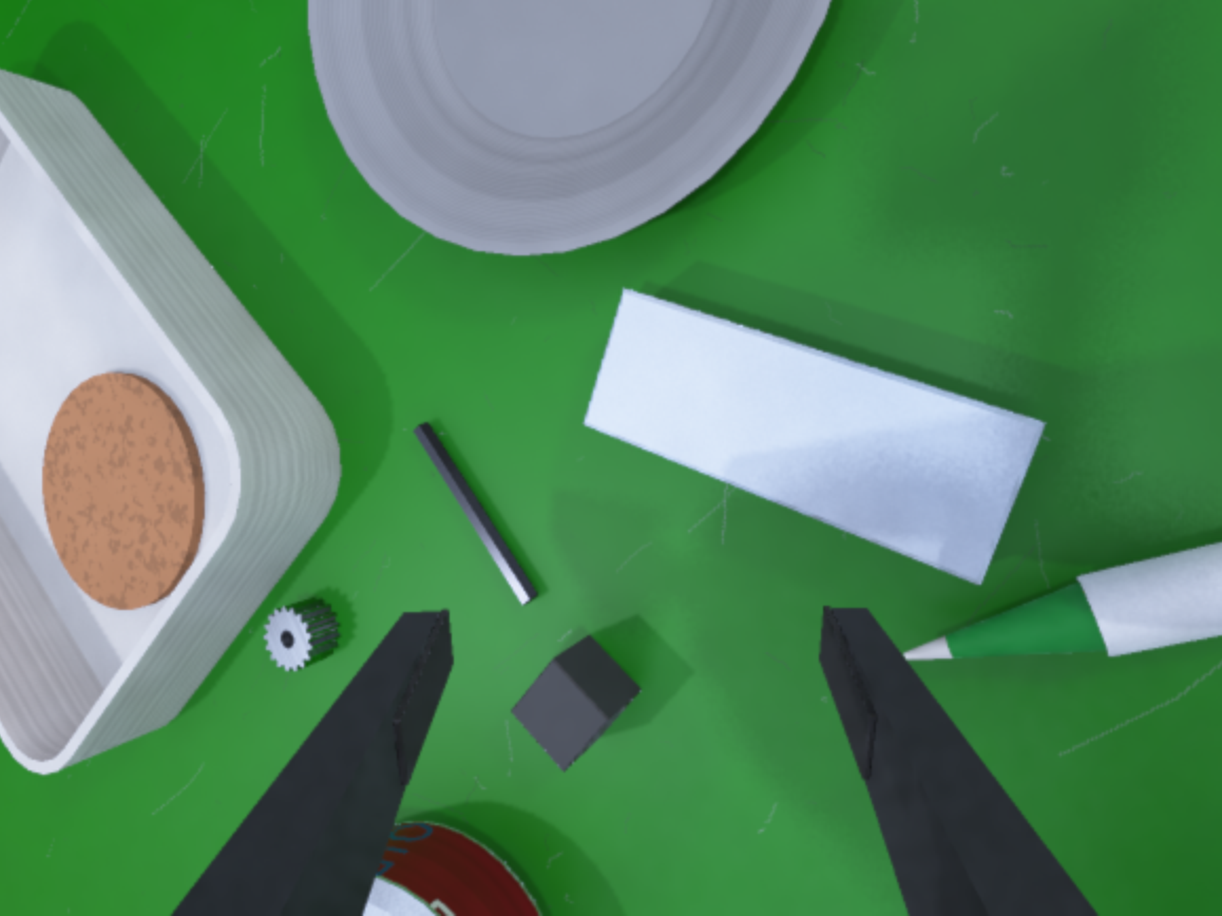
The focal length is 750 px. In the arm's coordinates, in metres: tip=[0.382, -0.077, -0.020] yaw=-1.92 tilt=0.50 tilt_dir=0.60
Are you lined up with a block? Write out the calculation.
Block: pixel (575, 701)
Spot straight below the gripper: (724, 569)
Offset right in the picture ~ -0.032 m
Offset up in the picture ~ -0.032 m
Picture right, in the arm's axes = (cos(yaw), sin(yaw)) = (cos(-1.92), sin(-1.92)) = (-0.342, -0.940)
Picture up, in the arm's axes = (-sin(yaw), cos(yaw)) = (0.940, -0.342)
Move = offset right * picture right + offset up * picture up = -0.032 * (-0.342, -0.940) + (-0.032) * (0.940, -0.342) = (-0.019, 0.041) m
New position = tip + move = (0.382, -0.077) + (-0.019, 0.041) = (0.363, -0.036) m
Distance to move = sqrt((-0.019)**2 + 0.041**2) = 0.045 m
Lined up (within 0.02 m)? 0.045 >= 0.02, so no
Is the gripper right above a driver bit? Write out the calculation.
Driver bit: pixel (475, 513)
Spot straight below the gripper: (724, 569)
Offset right in the picture ~ -0.074 m
Offset up in the picture ~ 0.009 m
Picture right, in the arm's axes = (cos(yaw), sin(yaw)) = (cos(-1.92), sin(-1.92)) = (-0.342, -0.940)
Picture up, in the arm's axes = (-sin(yaw), cos(yaw)) = (0.940, -0.342)
Move = offset right * picture right + offset up * picture up = -0.074 * (-0.342, -0.940) + 0.009 * (0.940, -0.342) = (0.034, 0.066) m
New position = tip + move = (0.382, -0.077) + (0.034, 0.066) = (0.416, -0.011) m
Distance to move = sqrt(0.034**2 + 0.066**2) = 0.074 m
Lined up (within 0.02 m)? 0.074 >= 0.02, so no
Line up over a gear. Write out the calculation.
Gear: pixel (302, 634)
Spot straight below the gripper: (724, 569)
Offset right in the picture ~ -0.135 m
Offset up in the picture ~ -0.031 m
Picture right, in the arm's axes = (cos(yaw), sin(yaw)) = (cos(-1.92), sin(-1.92)) = (-0.342, -0.940)
Picture up, in the arm's axes = (-sin(yaw), cos(yaw)) = (0.940, -0.342)
Move = offset right * picture right + offset up * picture up = -0.135 * (-0.342, -0.940) + (-0.031) * (0.940, -0.342) = (0.017, 0.138) m
New position = tip + move = (0.382, -0.077) + (0.017, 0.138) = (0.399, 0.061) m
Distance to move = sqrt(0.017**2 + 0.138**2) = 0.139 m
Lined up to begin with (within 0.02 m)? 0.139 >= 0.02, so no
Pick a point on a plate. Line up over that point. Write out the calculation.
Plate: pixel (560, 53)
Spot straight below the gripper: (724, 569)
Offset right in the picture ~ -0.046 m
Offset up in the picture ~ 0.137 m
Picture right, in the arm's axes = (cos(yaw), sin(yaw)) = (cos(-1.92), sin(-1.92)) = (-0.342, -0.940)
Picture up, in the arm's axes = (-sin(yaw), cos(yaw)) = (0.940, -0.342)
Move = offset right * picture right + offset up * picture up = -0.046 * (-0.342, -0.940) + 0.137 * (0.940, -0.342) = (0.145, -0.004) m
New position = tip + move = (0.382, -0.077) + (0.145, -0.004) = (0.527, -0.081) m
Distance to move = sqrt(0.145**2 + (-0.004)**2) = 0.145 m
Lined up to begin with (within 0.02 m)? 0.145 >= 0.02, so no
